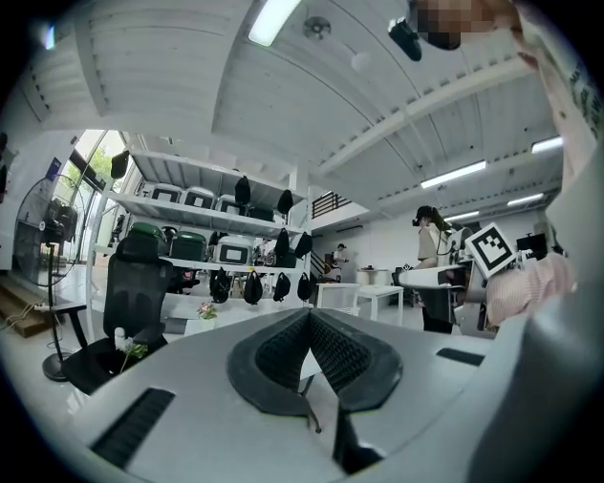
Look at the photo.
From the viewpoint of this photo, pixel (408, 233) is 364 cm away.
From the viewpoint of this photo, pixel (336, 137) is 182 cm away.
From the viewpoint of this photo, pixel (323, 246) is 596 cm away.
From the viewpoint of this photo, pixel (224, 218) is 110 cm away.
